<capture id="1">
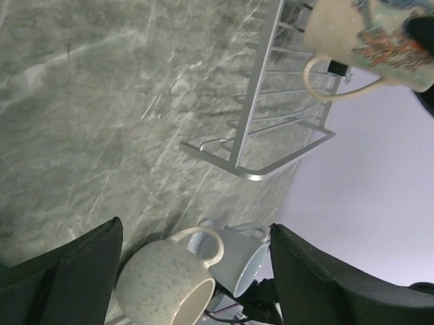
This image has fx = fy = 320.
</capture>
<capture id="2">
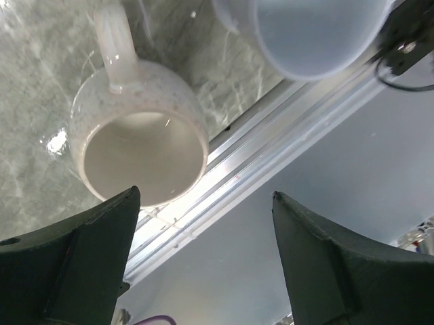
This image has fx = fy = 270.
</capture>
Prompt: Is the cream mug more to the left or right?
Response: left

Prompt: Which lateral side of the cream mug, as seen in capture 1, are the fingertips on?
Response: left

